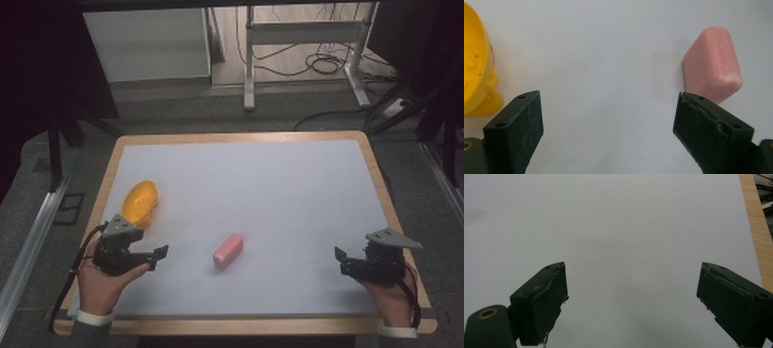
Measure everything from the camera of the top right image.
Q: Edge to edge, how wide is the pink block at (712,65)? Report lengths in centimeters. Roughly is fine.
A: Approximately 6 cm
